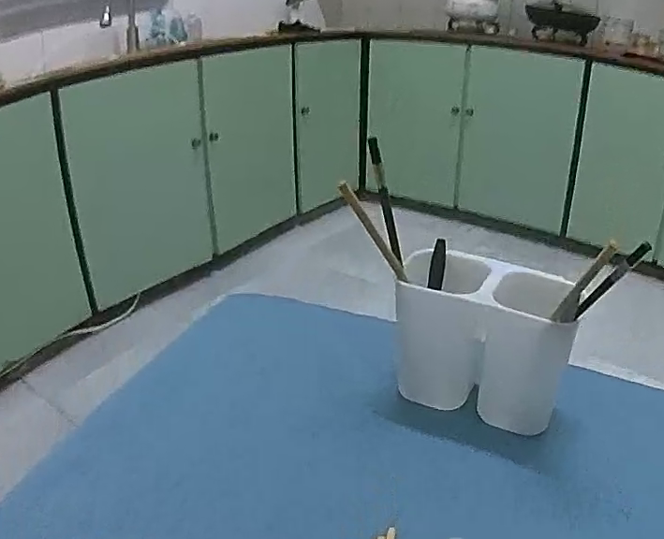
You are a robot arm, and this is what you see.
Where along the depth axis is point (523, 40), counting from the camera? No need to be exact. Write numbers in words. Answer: seven feet
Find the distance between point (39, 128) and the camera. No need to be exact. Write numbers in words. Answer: five feet
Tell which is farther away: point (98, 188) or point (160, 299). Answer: point (160, 299)
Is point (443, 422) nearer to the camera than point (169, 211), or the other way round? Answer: point (443, 422)
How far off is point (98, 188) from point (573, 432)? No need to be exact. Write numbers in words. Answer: five feet
